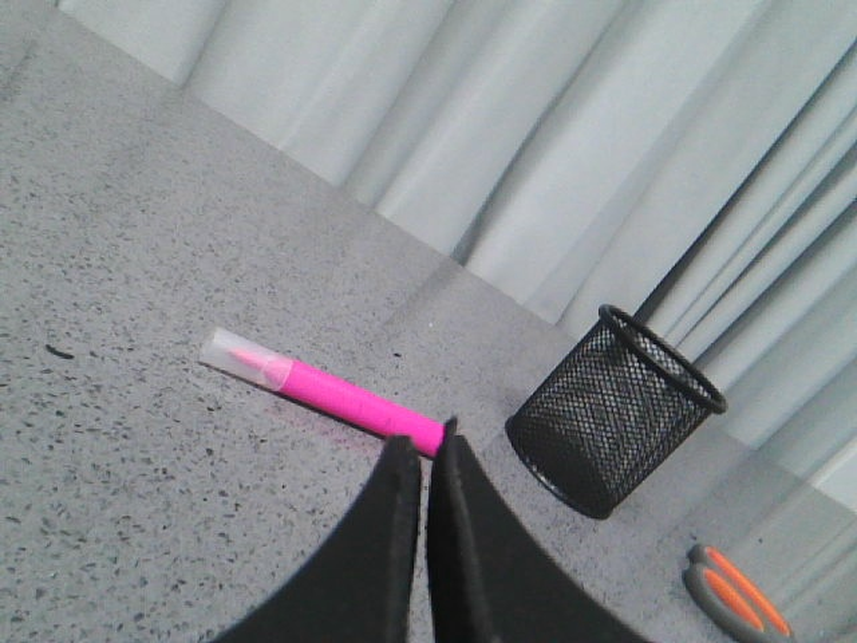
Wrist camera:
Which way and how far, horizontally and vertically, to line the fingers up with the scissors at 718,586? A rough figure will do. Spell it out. right one hundred seventy millimetres, down two hundred twenty millimetres
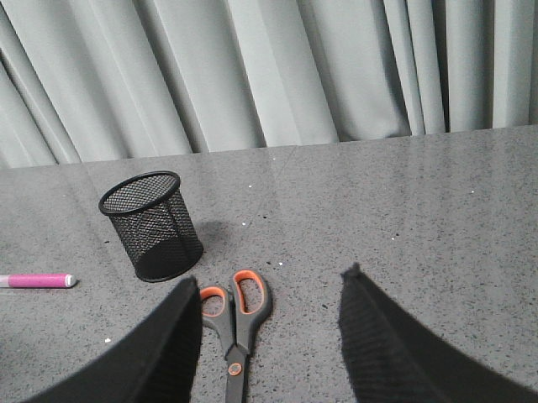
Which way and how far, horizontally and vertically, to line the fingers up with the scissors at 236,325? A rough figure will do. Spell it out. left twenty-nine millimetres, down one hundred sixty-seven millimetres
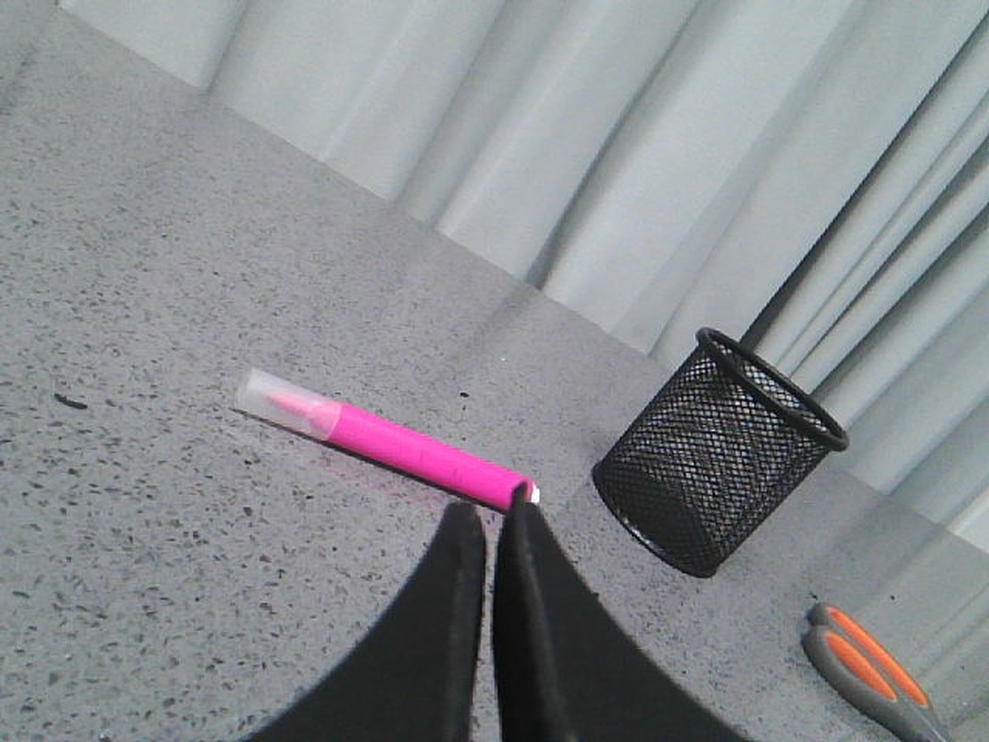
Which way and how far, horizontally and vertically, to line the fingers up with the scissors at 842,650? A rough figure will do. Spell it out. right one hundred seventy-six millimetres, down two hundred seven millimetres
